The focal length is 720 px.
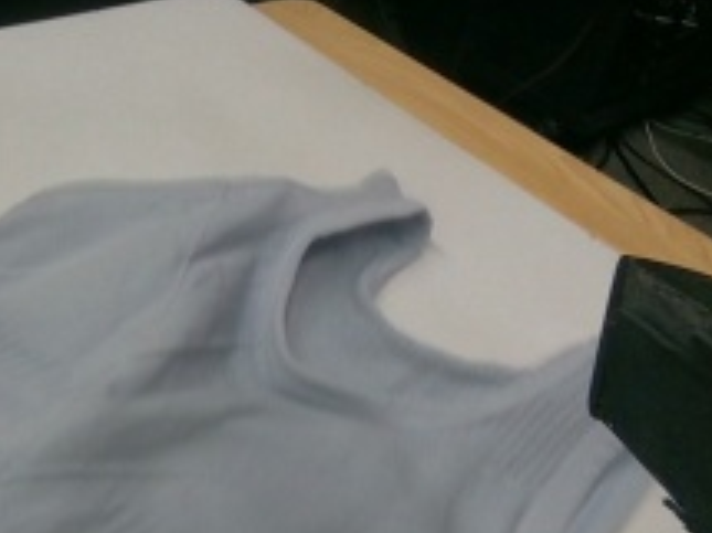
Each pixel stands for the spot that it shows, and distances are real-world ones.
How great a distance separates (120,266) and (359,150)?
22.1 cm

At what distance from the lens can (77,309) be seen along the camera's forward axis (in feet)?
0.902

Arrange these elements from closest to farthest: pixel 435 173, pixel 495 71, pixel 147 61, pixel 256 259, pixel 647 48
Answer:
pixel 256 259 < pixel 435 173 < pixel 147 61 < pixel 495 71 < pixel 647 48

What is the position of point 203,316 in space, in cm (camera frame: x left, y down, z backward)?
(6.1, 2.0, -28.4)

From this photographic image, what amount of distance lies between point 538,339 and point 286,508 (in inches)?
6.68

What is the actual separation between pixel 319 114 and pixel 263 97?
0.139 feet

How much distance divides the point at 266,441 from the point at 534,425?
112 millimetres

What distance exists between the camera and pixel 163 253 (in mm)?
300

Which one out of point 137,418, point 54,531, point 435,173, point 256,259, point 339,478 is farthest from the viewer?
point 435,173

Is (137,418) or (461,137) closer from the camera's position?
(137,418)

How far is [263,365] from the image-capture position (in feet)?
0.962

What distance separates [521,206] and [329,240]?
15.4cm

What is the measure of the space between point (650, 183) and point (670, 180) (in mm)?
67

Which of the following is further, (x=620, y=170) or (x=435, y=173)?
(x=620, y=170)

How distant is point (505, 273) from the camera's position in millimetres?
407

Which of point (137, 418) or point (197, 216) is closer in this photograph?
point (137, 418)

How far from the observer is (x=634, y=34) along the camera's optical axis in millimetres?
1745

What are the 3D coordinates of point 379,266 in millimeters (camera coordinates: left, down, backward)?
(-10, 0, -374)

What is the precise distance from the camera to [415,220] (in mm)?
387

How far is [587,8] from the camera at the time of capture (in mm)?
1551

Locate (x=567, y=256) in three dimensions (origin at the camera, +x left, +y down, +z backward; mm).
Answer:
(-114, -6, -427)

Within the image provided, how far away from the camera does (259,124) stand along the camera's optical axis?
481 millimetres

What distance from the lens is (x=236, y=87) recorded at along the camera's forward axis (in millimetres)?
512
